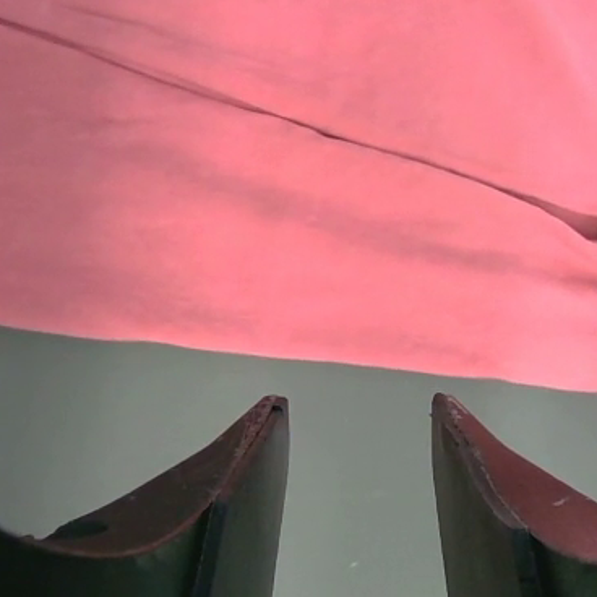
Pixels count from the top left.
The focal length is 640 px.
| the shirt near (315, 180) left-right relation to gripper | left |
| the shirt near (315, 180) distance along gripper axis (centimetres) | 14 |
